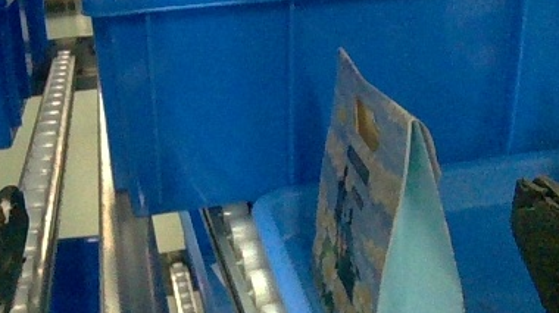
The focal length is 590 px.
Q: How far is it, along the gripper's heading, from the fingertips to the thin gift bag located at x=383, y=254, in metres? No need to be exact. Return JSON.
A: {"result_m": 0.11}
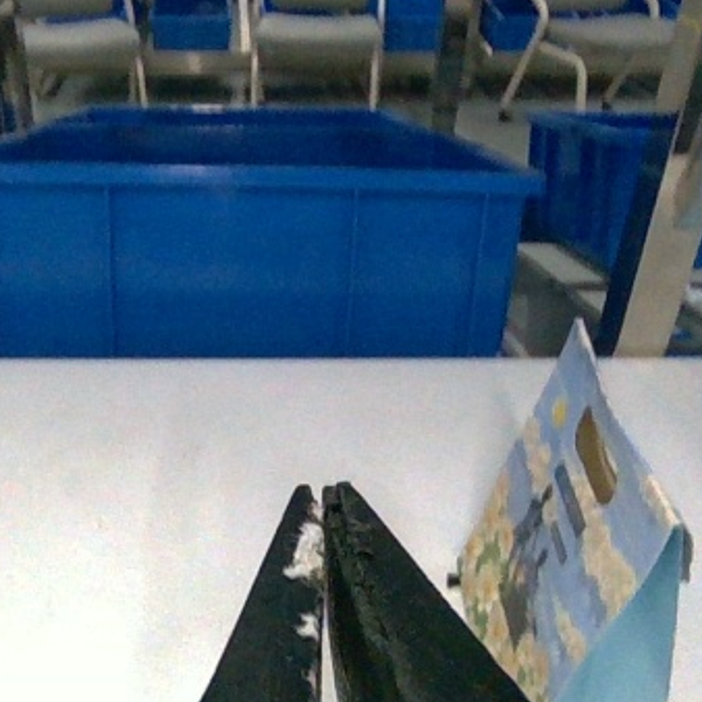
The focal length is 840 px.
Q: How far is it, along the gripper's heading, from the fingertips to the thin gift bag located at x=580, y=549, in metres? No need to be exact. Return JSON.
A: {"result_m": 0.15}
